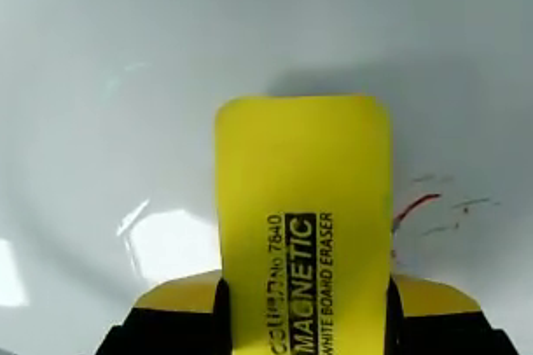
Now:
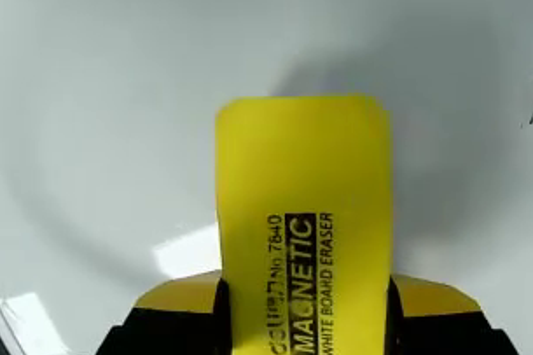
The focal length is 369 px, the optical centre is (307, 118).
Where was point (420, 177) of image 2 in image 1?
hidden
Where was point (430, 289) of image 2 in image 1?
on the gripper
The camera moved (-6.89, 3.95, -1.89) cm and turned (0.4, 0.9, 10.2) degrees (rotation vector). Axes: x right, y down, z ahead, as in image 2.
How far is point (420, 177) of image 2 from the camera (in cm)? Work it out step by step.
Match in image 1: hidden, so can't triangulate
Depth by eye ≈ 14.9 cm
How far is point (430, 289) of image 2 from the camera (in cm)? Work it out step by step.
Match in image 1: it moves with the camera, so can't triangulate
Depth by eye ≈ 8.8 cm
